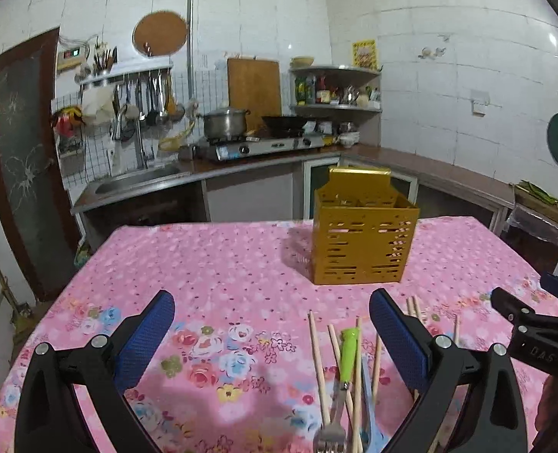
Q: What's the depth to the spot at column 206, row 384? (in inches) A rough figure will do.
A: Approximately 8 in.
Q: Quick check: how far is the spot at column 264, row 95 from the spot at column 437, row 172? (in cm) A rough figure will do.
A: Approximately 131 cm.
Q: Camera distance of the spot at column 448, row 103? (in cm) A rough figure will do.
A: Approximately 118 cm.
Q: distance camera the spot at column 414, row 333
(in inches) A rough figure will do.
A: Approximately 3 in.
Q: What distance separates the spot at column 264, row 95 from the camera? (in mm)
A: Approximately 1598 mm.
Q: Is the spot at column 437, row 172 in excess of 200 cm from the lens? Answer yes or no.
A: No.
